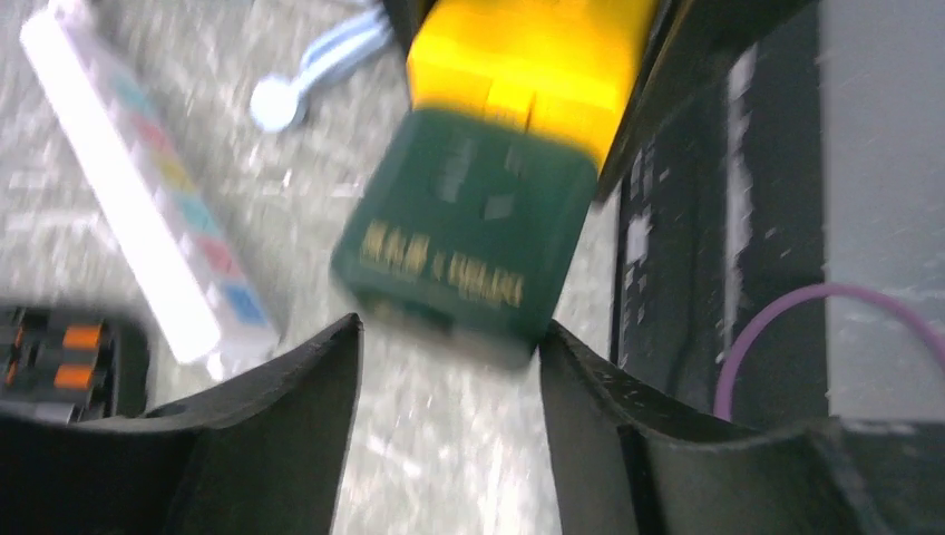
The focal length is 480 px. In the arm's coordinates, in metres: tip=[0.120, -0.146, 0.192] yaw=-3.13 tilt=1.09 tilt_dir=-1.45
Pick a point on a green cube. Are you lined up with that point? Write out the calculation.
Green cube: at (454, 250)
Going straight down, the gripper lands at: (451, 326)
Error right in the picture ≈ 0.010 m
Error up in the picture ≈ 0.016 m
Picture right, in the arm's axes = (cos(yaw), sin(yaw)) = (cos(-3.13), sin(-3.13)) = (-1.000, -0.012)
Picture up, in the arm's axes = (-sin(yaw), cos(yaw)) = (0.012, -1.000)
Move = error right · picture right + error up · picture up = 0.010 · (-1.000, -0.012) + 0.016 · (0.012, -1.000) = (-0.010, -0.016) m
Target = tip + move = (0.120, -0.146) + (-0.010, -0.016) = (0.110, -0.162) m
Distance to move = √((-0.010)² + (-0.016)²) = 0.019 m
Lined up (within 0.02 m)? 0.019 < 0.02, so yes
